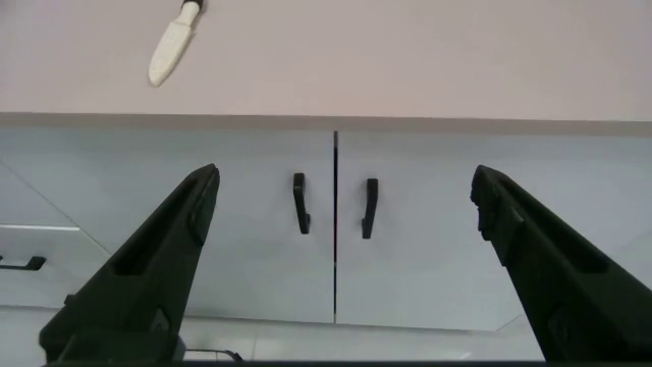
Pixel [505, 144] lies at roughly 11.8 inches from the camera.
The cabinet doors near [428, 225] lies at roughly 16.6 inches from the camera.
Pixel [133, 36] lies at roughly 14.5 inches from the camera.
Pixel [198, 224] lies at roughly 4.1 inches from the camera.
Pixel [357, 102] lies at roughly 11.4 inches from the camera.
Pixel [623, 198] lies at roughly 13.9 inches from the camera.
